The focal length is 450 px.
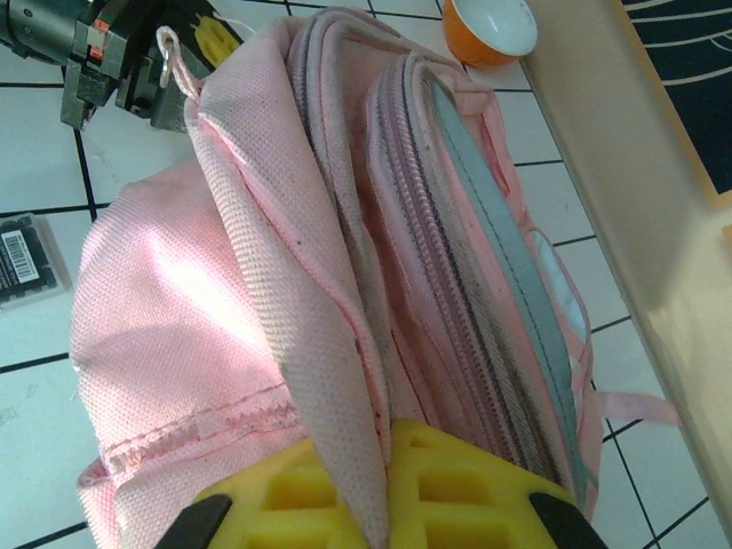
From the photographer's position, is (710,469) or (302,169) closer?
(302,169)

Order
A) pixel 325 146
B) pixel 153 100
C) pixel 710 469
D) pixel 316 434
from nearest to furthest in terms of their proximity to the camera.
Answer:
pixel 316 434
pixel 325 146
pixel 153 100
pixel 710 469

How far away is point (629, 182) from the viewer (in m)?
0.516

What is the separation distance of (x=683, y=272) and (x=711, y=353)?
0.294 ft

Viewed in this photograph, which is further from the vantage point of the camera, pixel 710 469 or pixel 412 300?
pixel 710 469

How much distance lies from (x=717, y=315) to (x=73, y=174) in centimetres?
60.0

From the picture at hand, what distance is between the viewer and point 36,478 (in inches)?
10.07

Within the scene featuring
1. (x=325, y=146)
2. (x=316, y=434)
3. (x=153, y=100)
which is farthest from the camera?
(x=153, y=100)

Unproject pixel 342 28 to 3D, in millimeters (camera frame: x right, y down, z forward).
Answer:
(-6, -62, 110)

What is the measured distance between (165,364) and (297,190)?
46 millimetres

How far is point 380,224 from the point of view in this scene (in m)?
0.108

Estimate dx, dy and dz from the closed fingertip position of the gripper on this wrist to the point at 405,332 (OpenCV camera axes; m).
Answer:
(0.007, -0.022, 0.015)

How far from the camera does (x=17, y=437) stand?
258 mm

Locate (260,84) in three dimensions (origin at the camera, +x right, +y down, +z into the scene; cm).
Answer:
(-2.1, -3.8, 8.7)

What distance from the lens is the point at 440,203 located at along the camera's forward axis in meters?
0.105

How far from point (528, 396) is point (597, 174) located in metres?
0.528

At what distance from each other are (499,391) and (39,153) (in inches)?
13.73

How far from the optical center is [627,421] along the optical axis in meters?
0.456

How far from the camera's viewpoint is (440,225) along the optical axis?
0.105 metres

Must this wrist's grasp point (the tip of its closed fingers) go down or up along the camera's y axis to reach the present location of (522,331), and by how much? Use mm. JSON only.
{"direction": "up", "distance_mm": 22}

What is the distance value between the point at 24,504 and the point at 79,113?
8.52 inches

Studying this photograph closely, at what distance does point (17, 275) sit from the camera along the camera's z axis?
27.4 cm

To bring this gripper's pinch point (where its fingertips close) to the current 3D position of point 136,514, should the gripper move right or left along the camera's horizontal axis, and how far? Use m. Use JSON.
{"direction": "left", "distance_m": 0.046}

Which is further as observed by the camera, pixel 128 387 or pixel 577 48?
pixel 577 48

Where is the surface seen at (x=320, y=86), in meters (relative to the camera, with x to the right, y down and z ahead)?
(-0.009, -0.040, 0.094)

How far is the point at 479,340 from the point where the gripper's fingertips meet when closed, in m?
0.033

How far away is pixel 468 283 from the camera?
10.5cm
